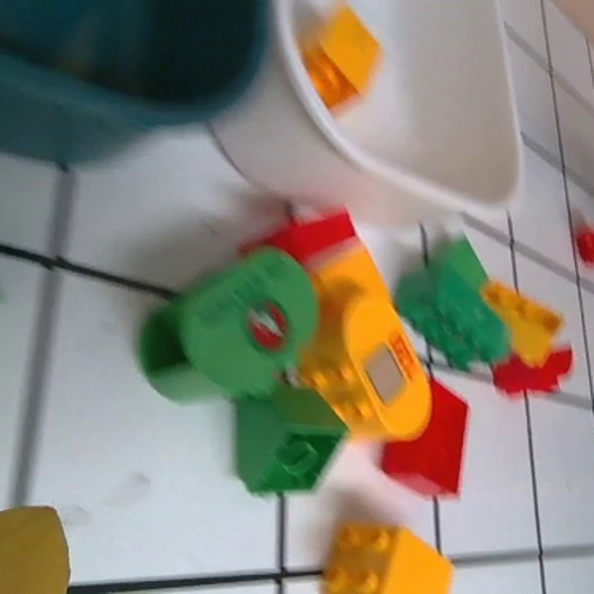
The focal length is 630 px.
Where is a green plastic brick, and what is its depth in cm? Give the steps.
Position in the image: (447, 310)
Endpoints: (412, 275), (498, 361)
Apparent size = sqrt((498 - 412)^2 + (361 - 275)^2) = 122 px
Actual size: about 6.5 cm
Depth = focal length * actual size / apparent size = 630 * 6.5 / 122 = 33.6 cm
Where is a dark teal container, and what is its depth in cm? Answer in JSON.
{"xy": [50, 42], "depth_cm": 22.0}
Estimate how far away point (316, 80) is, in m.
0.29
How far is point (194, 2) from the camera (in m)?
0.23
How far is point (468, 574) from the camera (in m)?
0.32
